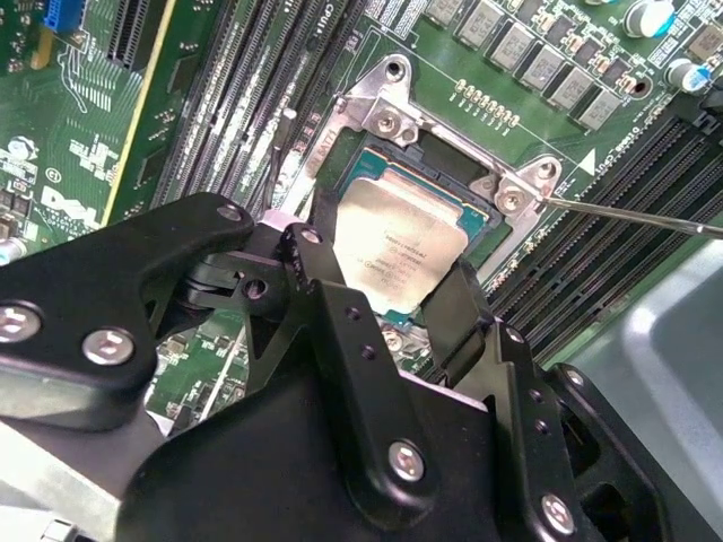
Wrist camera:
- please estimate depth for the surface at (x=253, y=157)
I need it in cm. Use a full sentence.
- In this image, the depth of the surface at (x=253, y=157) is roughly 14 centimetres.
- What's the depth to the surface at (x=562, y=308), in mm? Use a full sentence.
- The estimated depth of the surface at (x=562, y=308) from the camera is 166 millimetres.
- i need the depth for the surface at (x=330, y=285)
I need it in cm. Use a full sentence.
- The distance between the lens and the surface at (x=330, y=285) is 9 centimetres.
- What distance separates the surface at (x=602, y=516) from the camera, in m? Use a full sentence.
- The surface at (x=602, y=516) sits 0.09 metres from the camera.
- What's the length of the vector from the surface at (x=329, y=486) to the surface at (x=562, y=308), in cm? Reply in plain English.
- Straight-line distance, the surface at (x=329, y=486) to the surface at (x=562, y=308): 13 centimetres.
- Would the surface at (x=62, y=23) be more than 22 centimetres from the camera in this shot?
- Nope.
